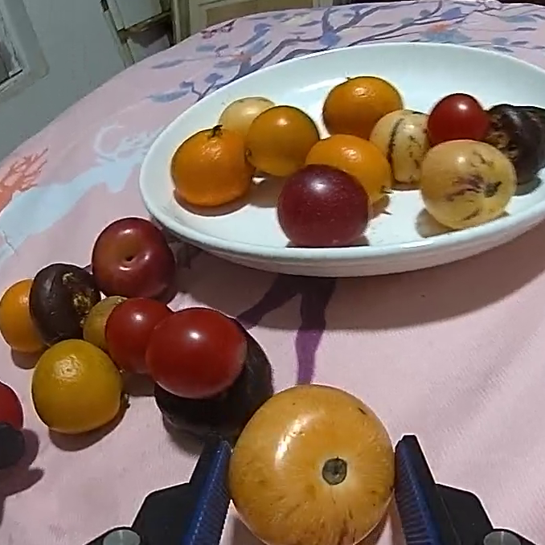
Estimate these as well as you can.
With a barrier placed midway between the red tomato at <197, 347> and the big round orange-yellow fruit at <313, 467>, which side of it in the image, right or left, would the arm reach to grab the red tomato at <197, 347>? Left.
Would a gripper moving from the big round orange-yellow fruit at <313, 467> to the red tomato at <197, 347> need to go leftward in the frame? Yes.
